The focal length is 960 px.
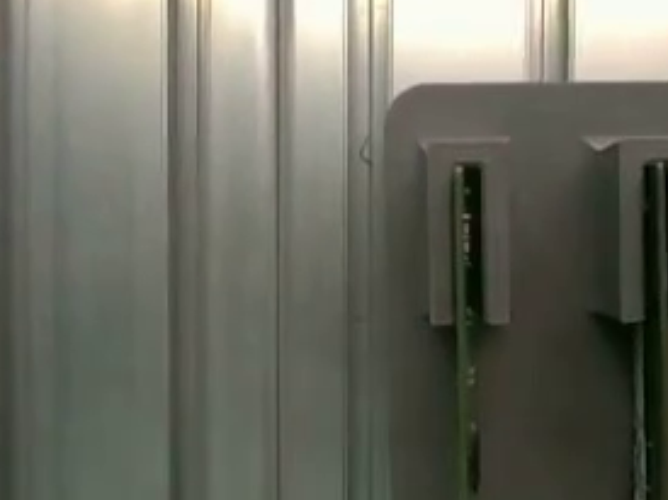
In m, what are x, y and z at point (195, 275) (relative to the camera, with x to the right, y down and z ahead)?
(-0.030, 0.006, 0.217)

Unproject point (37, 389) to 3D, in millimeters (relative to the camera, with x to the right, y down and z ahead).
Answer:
(-65, 31, 218)

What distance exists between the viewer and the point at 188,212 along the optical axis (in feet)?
0.712

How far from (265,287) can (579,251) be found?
6.9cm

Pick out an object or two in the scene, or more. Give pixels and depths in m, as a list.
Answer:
- smooth grey holder (555, 399): 0.200 m
- aluminium table (91, 154): 0.217 m
- thin green ram stick (467, 399): 0.187 m
- ribbed aluminium counter (139, 277): 0.216 m

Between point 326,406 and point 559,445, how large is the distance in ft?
0.169

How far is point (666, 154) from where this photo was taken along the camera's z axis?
0.580ft

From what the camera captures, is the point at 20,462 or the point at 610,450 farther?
the point at 20,462

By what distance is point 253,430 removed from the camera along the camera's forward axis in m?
0.214

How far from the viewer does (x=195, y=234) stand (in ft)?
0.712

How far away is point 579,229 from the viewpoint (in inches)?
7.87

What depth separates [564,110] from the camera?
0.201 meters

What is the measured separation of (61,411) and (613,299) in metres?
0.122

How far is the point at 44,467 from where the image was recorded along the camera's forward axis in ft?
0.716

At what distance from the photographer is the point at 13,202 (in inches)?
8.63

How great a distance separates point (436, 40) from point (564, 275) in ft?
0.192
